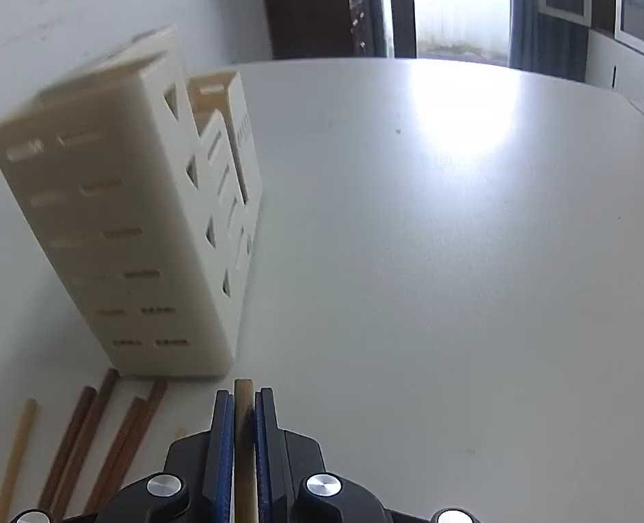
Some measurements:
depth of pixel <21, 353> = 24.3 centimeters.
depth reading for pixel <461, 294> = 27.0 centimeters.
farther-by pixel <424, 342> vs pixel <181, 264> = 6.3 centimeters.
